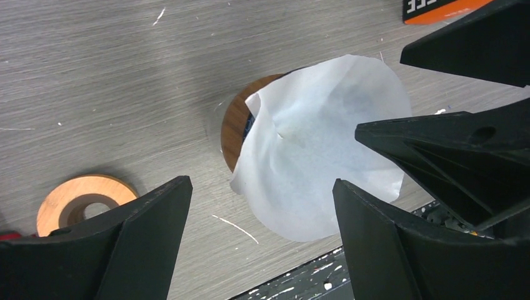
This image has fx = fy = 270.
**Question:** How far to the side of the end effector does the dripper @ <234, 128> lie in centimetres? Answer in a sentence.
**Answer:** The left/right displacement of the dripper @ <234, 128> relative to the tool tip is 2.0 centimeters left.

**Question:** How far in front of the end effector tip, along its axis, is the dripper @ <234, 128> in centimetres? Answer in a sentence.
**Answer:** Ignoring sideways offset, the dripper @ <234, 128> is ahead of the fingertips along the gripper's axis by 6.0 centimeters.

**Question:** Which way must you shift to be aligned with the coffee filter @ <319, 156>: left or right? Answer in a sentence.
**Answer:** To reach the coffee filter @ <319, 156>, the hand has to go right.

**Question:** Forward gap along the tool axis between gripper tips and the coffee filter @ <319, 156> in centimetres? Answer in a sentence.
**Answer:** Measured along the approach axis, the fingertips are short of the coffee filter @ <319, 156> by 1.2 centimeters.

